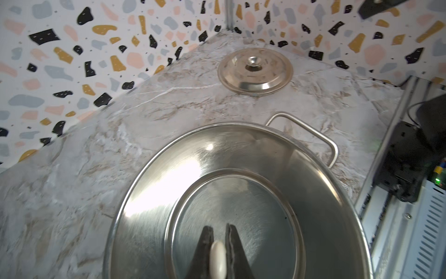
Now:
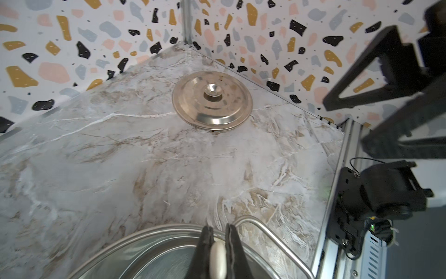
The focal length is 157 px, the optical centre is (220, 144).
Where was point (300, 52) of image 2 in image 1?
[346, 11]
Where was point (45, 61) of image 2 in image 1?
[130, 51]
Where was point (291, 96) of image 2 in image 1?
[337, 63]
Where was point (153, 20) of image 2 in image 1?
[202, 11]
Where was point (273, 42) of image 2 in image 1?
[315, 8]
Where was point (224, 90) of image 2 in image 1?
[264, 60]
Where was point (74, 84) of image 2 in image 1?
[146, 69]
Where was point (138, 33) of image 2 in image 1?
[190, 24]
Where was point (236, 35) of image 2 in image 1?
[276, 10]
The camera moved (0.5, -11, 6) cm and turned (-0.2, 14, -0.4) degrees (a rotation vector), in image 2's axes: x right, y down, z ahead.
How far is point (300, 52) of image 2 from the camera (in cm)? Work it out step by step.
In image 1: (346, 11)
Lens distortion: small, but non-square pixels can throw off triangulation
Estimated depth: about 51.6 cm
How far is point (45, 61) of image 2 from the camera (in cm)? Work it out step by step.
In image 1: (130, 51)
Lens distortion: small, but non-square pixels can throw off triangulation
Estimated depth: about 38.3 cm
